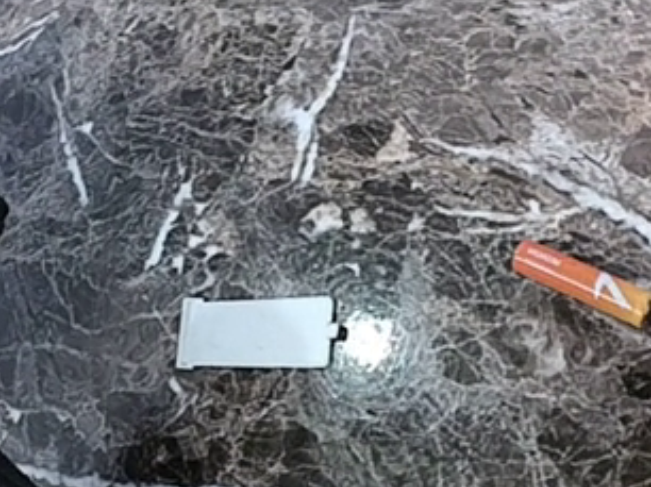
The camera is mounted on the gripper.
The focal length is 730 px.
| the point at (x=194, y=420) depth (from camera) | 10 inches |
| deeper of the point at (x=122, y=296) and the point at (x=492, y=211) | the point at (x=122, y=296) |
| farther from camera (the point at (x=43, y=424) vs the point at (x=390, y=183)) | the point at (x=43, y=424) |
| spatial distance the point at (x=194, y=420) to the point at (x=43, y=424) | 3 inches |
| the point at (x=560, y=113) camera distance | 9 inches |
